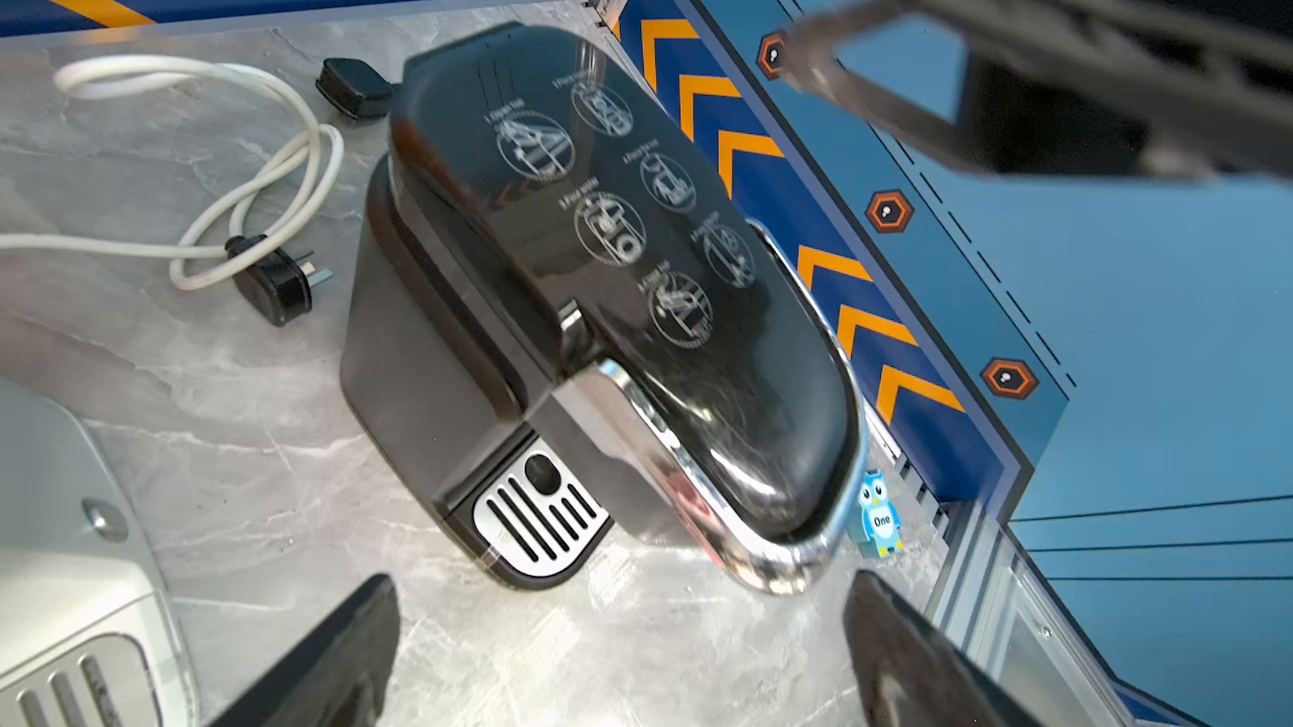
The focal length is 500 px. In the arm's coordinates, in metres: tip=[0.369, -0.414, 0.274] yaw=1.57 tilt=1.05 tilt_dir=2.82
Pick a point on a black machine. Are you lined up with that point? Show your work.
Black machine: at (594, 359)
Where the gripper would land if lowered vertically: (421, 604)
Gap right in the image ≈ 0.003 m
Gap up in the image ≈ 0.058 m
Image right, in the arm's axes = (cos(yaw), sin(yaw)) = (cos(1.57), sin(1.57)) = (0.001, 1.000)
Image up, in the arm's axes = (-sin(yaw), cos(yaw)) = (-1.000, 0.001)
Move = gap right × image right + gap up × image up = 0.003 × (0.001, 1.000) + 0.058 × (-1.000, 0.001) = (-0.058, 0.003) m
New position = tip + move = (0.369, -0.414) + (-0.058, 0.003) = (0.311, -0.411) m
Distance to move = √((-0.058)² + 0.003²) = 0.058 m
Lined up (within 0.02 m)? 0.058 ≥ 0.02, so no
